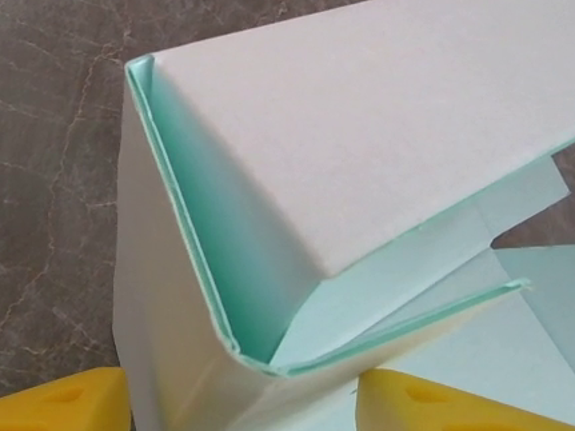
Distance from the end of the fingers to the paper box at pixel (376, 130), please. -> ~5.4cm.
